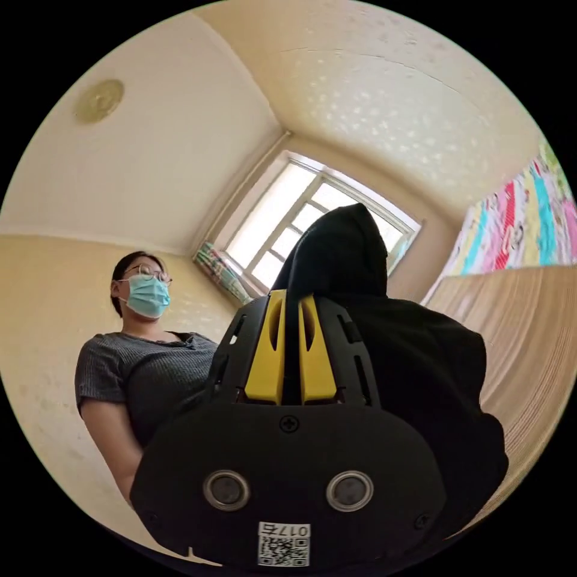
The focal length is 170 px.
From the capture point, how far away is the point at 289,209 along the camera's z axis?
2.100 m

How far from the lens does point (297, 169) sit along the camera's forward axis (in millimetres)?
2046

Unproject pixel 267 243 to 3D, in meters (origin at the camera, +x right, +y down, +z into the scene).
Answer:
(-0.282, -0.693, 2.218)

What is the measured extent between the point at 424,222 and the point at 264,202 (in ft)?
6.856

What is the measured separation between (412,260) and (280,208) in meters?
1.764

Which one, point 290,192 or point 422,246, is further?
point 290,192

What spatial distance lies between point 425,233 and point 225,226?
2.547m

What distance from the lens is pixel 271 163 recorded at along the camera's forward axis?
1.927 metres

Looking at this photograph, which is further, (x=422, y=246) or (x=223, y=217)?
(x=223, y=217)

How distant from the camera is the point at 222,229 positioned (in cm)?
227.2

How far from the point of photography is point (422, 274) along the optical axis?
1.355 metres

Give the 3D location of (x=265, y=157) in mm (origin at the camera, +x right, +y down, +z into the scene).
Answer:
(-319, -1940, 1912)

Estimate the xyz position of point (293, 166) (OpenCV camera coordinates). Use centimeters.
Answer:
(7.6, -187.1, 206.5)

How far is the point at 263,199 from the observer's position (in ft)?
7.468

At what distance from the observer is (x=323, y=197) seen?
76.29 inches

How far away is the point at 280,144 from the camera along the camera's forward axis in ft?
6.051

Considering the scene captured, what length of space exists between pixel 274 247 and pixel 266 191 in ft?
3.056

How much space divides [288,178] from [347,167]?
2.988ft

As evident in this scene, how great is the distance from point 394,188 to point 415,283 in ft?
3.396

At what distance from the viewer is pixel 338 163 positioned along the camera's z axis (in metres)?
1.589
